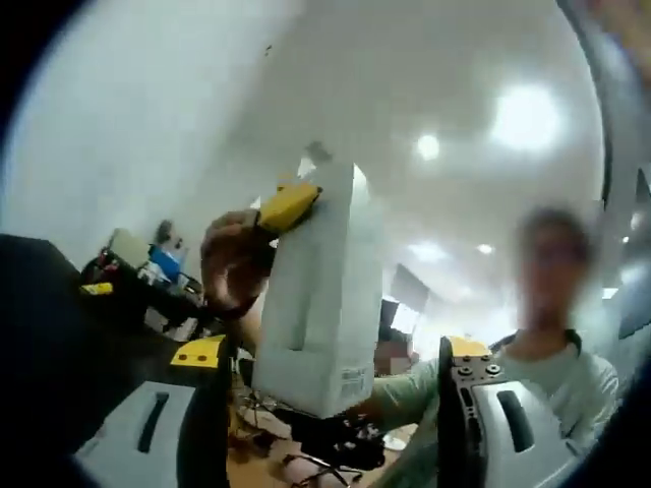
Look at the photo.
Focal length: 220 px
Farther one, pixel (x=392, y=69) or pixel (x=488, y=220)?
A: pixel (x=488, y=220) B: pixel (x=392, y=69)
A
Farther one, pixel (x=449, y=246) or pixel (x=244, y=372)?
A: pixel (x=449, y=246) B: pixel (x=244, y=372)
A
Farther one, pixel (x=205, y=200) or pixel (x=151, y=209)?
A: pixel (x=205, y=200) B: pixel (x=151, y=209)
A
Give me the depth of pixel (x=453, y=353).
A: 0.16 meters B: 0.07 meters
B
Between pixel (x=453, y=353) and pixel (x=205, y=200), what's the distance?
A: 0.73 meters B: 2.41 meters C: 1.33 meters
B
